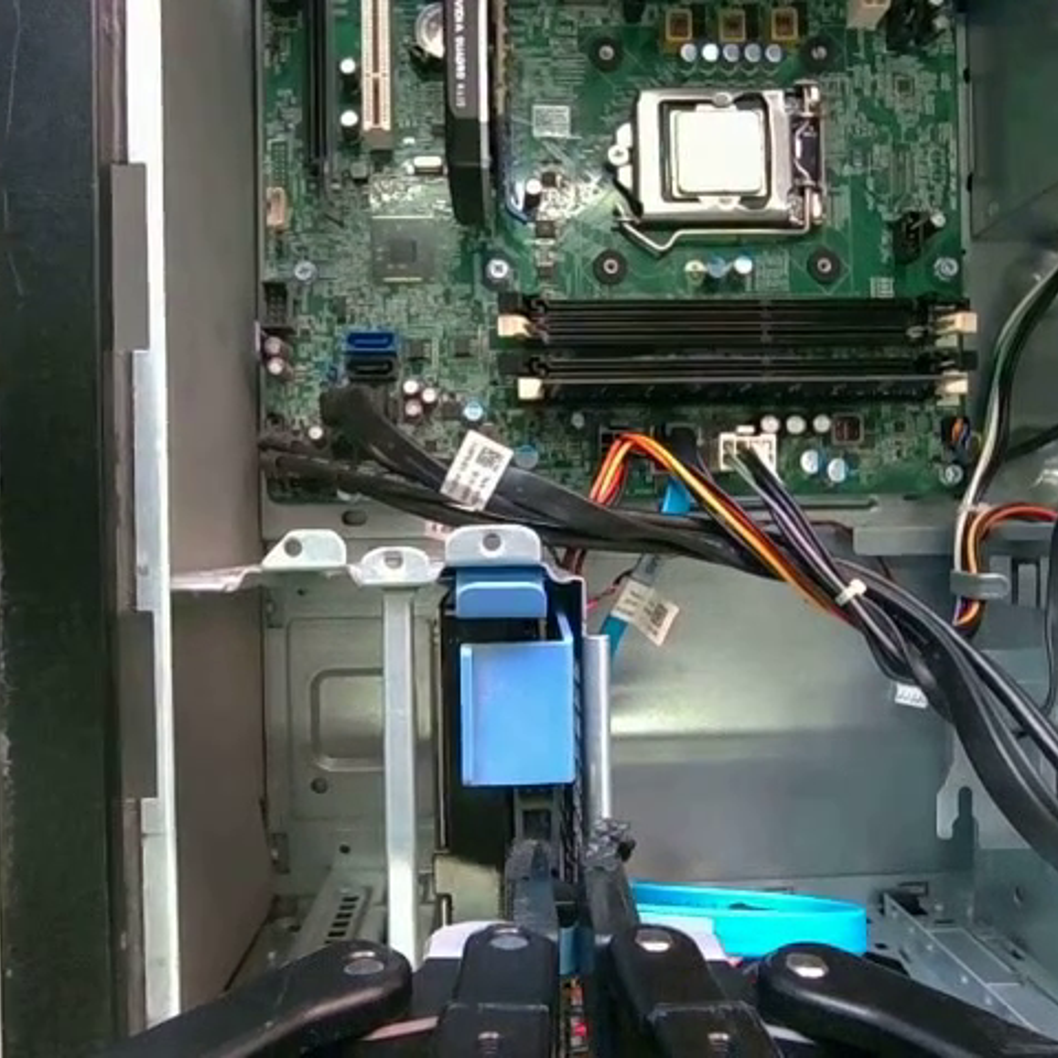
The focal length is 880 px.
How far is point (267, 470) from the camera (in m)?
0.283
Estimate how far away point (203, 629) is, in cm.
24.3
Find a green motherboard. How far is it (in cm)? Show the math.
Location: (369, 252)
Endpoints: (265, 247), (962, 247)
Span in the image = 962 - 265 = 697 px
Physical span ≈ 24.3 cm
Distance = focal length · physical span / span in the image = 880 · 24.3 / 697 = 30.7 cm
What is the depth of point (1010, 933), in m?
0.288
